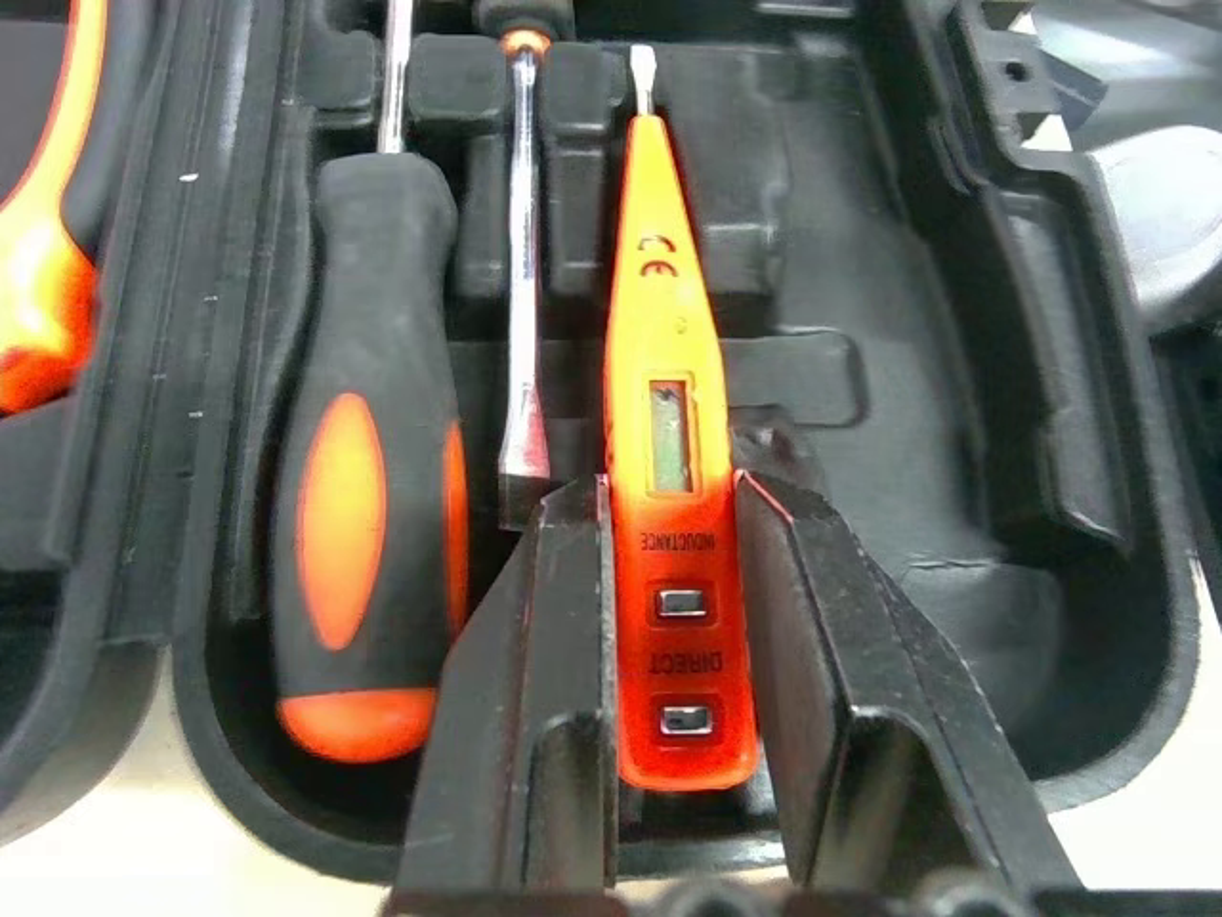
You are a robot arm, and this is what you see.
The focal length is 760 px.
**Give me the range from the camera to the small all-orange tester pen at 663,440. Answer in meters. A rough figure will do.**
0.10 meters

